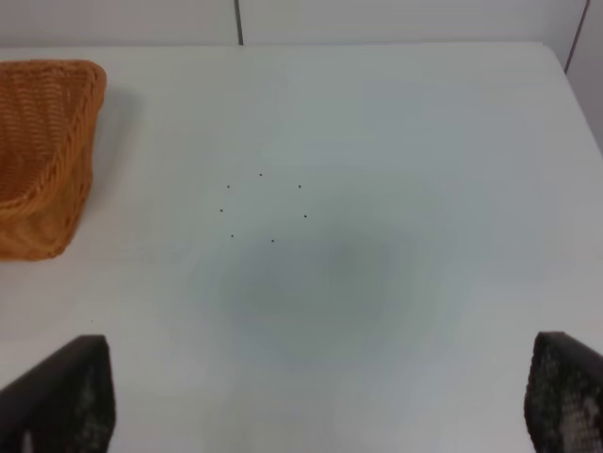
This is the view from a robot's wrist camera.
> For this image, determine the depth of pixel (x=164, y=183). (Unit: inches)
Around 20.9 in.
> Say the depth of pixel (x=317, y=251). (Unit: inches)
Around 18.8 in.
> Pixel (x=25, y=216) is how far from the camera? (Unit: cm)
Around 39.7 cm.
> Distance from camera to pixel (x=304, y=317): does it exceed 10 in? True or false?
True.
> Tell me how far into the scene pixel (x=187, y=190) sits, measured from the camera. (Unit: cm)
Around 52.5 cm.
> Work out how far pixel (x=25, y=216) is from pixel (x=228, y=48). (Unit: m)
Around 0.378 m.
